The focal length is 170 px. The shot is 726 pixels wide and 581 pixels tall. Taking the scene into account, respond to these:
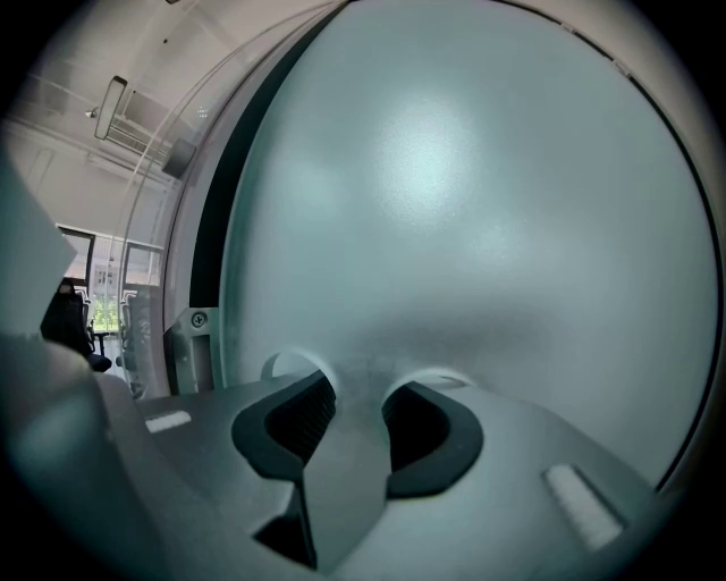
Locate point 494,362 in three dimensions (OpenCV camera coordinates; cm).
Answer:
(7.2, 4.2, 7.4)

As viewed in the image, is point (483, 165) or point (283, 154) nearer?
point (483, 165)

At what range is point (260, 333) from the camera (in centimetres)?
10.6

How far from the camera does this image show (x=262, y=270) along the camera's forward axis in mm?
104

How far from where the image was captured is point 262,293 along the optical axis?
0.10 metres

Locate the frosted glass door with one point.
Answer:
(478, 204)

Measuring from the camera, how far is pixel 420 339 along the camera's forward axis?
0.279 feet

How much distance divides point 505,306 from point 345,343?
3.51 inches

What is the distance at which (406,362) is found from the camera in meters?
0.09

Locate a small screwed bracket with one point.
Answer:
[200,320]

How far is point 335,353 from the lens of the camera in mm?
96

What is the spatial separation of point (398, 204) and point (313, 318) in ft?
0.26

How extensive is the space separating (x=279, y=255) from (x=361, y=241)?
0.05 metres

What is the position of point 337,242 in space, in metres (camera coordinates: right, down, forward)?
(-0.013, -0.024, 0.094)

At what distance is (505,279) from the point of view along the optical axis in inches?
2.85

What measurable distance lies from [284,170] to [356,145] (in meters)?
0.05

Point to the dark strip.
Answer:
(221, 226)

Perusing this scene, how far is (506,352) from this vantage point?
7.2 cm

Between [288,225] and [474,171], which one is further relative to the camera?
[288,225]
